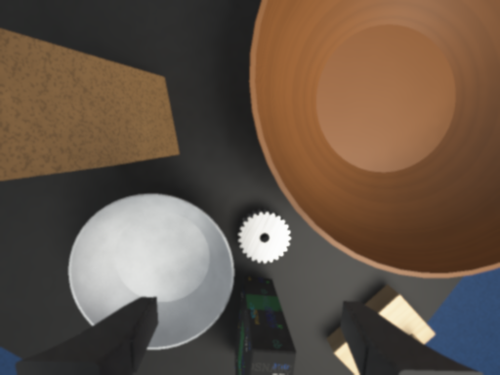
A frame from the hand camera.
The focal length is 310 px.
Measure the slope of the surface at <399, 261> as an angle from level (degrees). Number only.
79
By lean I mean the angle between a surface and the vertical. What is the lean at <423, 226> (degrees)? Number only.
38
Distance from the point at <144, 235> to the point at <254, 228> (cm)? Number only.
8.4
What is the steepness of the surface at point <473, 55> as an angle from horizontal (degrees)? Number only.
36
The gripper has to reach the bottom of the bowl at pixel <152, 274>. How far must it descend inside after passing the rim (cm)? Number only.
3.2
